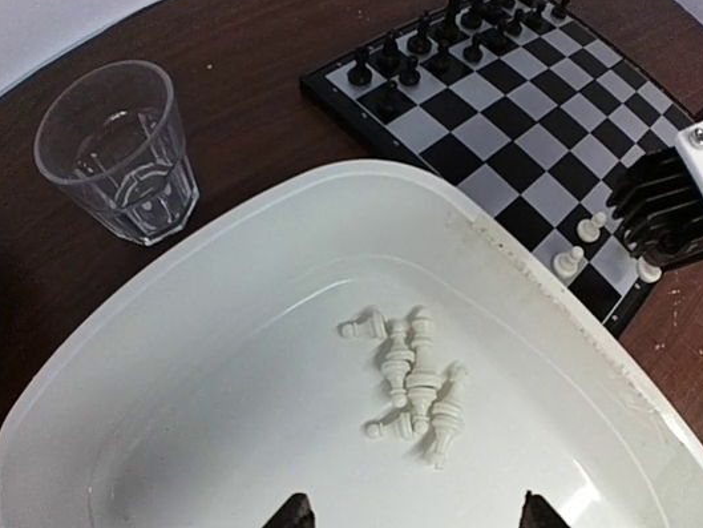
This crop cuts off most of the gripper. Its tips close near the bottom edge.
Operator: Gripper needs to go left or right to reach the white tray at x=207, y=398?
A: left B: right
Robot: A: left
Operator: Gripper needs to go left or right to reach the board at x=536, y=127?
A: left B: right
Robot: B: right
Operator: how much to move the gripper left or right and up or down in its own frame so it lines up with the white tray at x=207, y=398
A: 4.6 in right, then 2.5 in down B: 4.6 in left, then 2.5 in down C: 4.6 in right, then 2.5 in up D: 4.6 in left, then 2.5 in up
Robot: B: 4.6 in left, then 2.5 in down
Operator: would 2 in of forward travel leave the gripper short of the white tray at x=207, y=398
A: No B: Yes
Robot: B: Yes
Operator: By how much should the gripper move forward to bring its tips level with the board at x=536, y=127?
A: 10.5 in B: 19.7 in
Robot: A: 10.5 in
